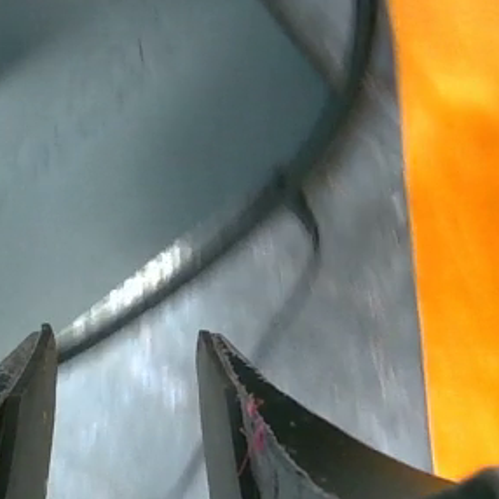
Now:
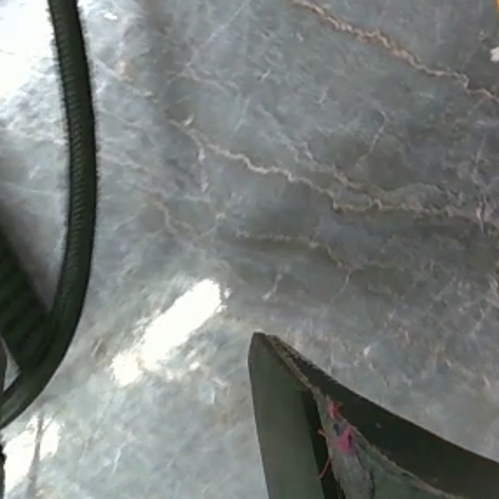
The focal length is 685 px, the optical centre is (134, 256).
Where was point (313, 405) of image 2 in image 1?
on the gripper
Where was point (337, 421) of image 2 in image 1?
on the gripper
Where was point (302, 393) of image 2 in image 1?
on the gripper
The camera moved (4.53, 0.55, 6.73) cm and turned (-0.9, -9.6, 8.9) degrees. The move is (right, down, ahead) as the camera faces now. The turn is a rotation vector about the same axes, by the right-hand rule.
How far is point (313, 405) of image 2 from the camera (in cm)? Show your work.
In image 1: it moves with the camera, so can't triangulate
Depth by eye ≈ 10.3 cm
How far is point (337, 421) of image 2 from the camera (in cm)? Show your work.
In image 1: it moves with the camera, so can't triangulate
Depth by eye ≈ 9.5 cm
